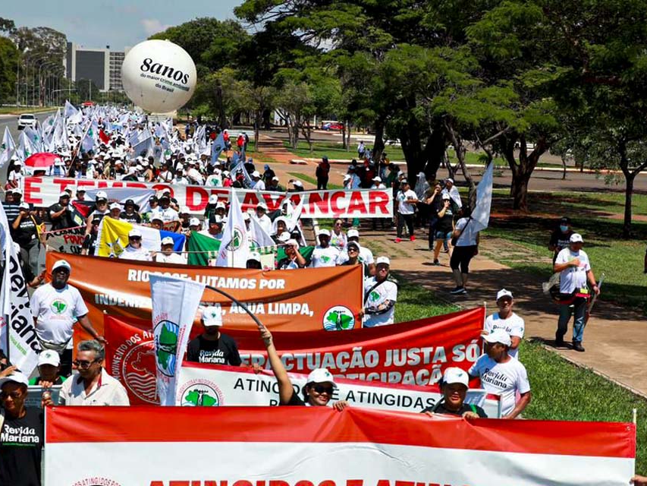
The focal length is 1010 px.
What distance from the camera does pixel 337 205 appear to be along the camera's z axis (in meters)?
20.5

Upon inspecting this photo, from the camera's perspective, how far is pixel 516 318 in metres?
9.21

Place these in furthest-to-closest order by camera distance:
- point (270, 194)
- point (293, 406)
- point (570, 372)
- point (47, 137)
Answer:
point (47, 137) > point (270, 194) > point (570, 372) > point (293, 406)

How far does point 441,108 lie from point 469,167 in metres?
44.8

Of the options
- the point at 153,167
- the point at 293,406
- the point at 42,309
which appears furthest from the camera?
the point at 153,167

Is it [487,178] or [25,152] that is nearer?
[487,178]

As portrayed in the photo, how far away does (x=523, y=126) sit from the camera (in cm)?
2370

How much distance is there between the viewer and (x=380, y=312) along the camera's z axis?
1088 centimetres

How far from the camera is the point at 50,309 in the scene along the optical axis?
9683 mm

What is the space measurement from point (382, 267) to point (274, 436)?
16.9ft

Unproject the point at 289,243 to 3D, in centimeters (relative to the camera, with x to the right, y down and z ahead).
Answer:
(-46, 1, 1366)

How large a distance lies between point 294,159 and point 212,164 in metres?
28.1

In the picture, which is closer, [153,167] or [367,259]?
[367,259]

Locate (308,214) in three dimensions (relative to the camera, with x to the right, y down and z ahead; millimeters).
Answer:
(-299, -560, 19831)

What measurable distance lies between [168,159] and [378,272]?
23909mm

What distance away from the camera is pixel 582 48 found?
713 inches

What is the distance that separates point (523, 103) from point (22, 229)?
16.5 metres

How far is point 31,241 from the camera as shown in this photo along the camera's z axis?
14570 mm

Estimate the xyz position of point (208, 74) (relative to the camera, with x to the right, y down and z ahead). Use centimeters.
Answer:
(-865, -1266, 7563)

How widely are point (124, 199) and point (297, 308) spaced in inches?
357

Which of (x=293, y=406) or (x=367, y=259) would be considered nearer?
(x=293, y=406)

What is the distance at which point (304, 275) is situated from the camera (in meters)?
11.5

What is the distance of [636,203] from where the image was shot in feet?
152
